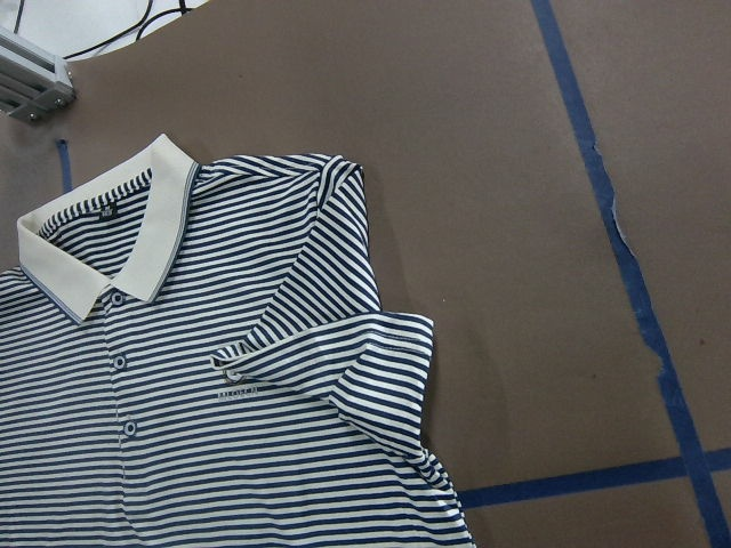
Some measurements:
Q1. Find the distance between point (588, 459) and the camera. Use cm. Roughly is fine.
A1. 28 centimetres.

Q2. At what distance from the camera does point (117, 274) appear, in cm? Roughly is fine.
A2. 42 centimetres.

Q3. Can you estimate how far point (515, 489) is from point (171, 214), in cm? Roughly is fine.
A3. 30 centimetres.

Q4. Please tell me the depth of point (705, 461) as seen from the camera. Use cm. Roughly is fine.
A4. 26 centimetres.

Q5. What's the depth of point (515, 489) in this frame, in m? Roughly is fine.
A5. 0.29 metres.

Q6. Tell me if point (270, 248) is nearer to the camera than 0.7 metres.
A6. Yes.

